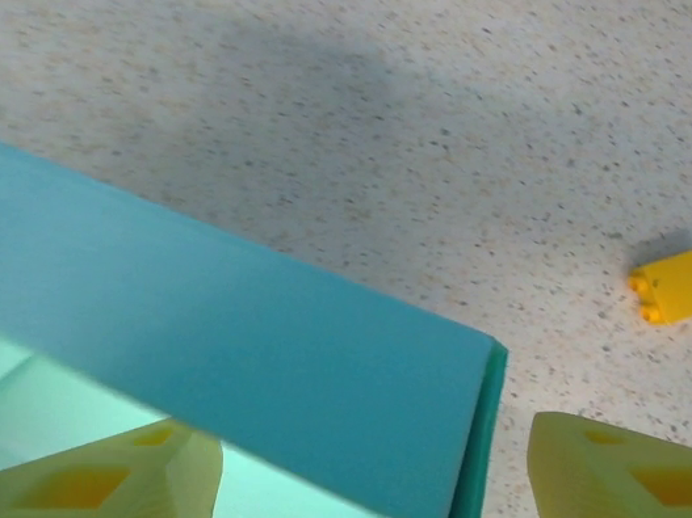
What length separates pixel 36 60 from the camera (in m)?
0.299

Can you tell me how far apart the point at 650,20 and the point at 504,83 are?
0.101m

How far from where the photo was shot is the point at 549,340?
26.4cm

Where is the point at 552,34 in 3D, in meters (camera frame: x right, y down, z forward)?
(0.122, -0.133, 0.295)

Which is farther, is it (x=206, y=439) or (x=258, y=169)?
(x=258, y=169)

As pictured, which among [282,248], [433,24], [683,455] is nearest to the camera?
[683,455]

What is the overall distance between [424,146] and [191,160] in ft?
0.425

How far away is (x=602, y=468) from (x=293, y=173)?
237mm

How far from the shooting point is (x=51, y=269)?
0.319 feet

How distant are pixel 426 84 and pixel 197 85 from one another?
131 mm

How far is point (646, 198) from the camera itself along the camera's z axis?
0.276 metres

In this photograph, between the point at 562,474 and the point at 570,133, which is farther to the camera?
the point at 570,133

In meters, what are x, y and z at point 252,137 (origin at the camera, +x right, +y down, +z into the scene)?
(-0.052, -0.068, 0.287)

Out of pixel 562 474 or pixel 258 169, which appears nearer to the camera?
pixel 562 474

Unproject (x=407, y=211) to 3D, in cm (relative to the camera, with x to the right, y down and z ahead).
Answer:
(3.4, -2.6, 27.8)

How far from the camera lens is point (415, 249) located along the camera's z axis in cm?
27.4

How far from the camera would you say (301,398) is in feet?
0.282

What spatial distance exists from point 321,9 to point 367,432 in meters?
0.280

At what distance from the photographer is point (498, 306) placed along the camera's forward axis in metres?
0.268

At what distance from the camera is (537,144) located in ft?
0.928

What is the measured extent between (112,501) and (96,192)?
68mm

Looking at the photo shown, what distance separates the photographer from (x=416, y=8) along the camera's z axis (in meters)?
0.299

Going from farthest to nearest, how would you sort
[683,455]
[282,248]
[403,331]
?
[282,248], [403,331], [683,455]
